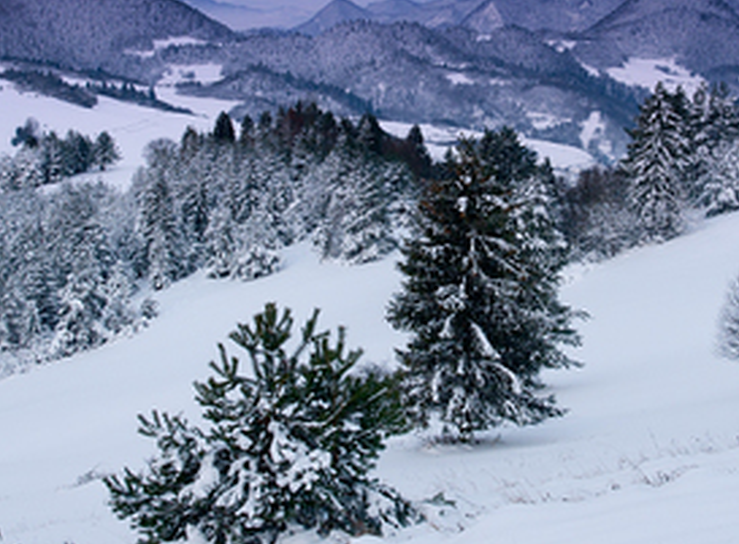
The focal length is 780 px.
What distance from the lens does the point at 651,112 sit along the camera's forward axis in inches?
1874

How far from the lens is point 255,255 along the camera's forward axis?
2178 inches

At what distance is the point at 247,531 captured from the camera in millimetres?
8125

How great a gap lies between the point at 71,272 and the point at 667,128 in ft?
126

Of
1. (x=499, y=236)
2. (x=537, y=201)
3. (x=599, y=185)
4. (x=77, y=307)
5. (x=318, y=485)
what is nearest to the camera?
(x=318, y=485)

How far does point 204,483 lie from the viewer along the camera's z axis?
807 centimetres

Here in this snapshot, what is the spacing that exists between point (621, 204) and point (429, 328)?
138ft

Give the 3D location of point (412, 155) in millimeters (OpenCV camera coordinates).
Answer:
(4033, -10739, 71676)

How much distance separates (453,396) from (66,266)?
43.1 metres

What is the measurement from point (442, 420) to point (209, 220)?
49.2 metres

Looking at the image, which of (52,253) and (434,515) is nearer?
(434,515)

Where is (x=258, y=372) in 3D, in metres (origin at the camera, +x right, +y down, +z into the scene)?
(-1.10, 0.99, 8.61)

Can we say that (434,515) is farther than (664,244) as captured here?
No

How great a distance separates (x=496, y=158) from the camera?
46.6 meters

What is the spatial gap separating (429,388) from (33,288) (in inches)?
1729

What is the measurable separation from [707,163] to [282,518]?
155ft

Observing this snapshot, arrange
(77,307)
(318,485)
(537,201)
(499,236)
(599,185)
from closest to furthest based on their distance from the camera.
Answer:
(318,485) < (499,236) < (537,201) < (77,307) < (599,185)

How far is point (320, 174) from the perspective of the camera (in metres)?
60.0

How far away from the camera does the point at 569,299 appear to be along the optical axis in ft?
130

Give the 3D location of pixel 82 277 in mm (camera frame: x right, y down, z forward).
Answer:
(-17137, -2, 51294)

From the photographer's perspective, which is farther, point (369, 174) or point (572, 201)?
point (572, 201)

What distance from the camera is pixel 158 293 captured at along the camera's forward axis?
60.4m

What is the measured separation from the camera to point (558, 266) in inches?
1610
